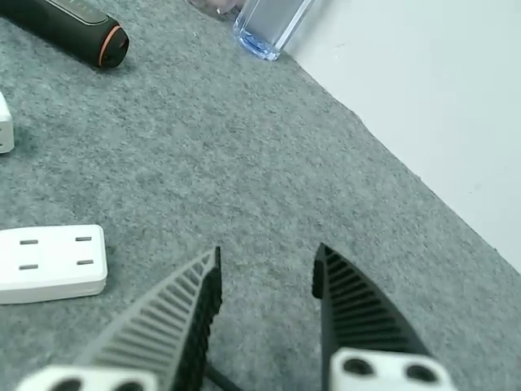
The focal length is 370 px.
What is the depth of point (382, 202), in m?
0.375
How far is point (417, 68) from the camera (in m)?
0.403
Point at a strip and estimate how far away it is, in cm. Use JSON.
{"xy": [53, 262], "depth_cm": 16.3}
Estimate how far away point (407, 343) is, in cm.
8.3
